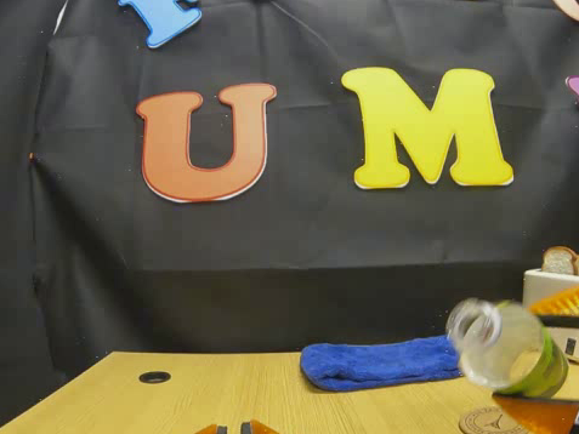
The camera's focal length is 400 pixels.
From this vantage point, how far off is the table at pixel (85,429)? The table at pixel (85,429) sits about 33.2 cm away.
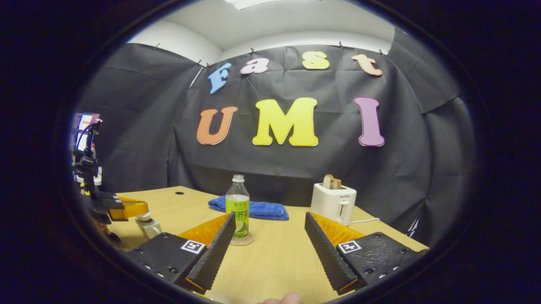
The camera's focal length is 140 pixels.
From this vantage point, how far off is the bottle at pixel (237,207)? The bottle at pixel (237,207) sits about 30.4 cm away.
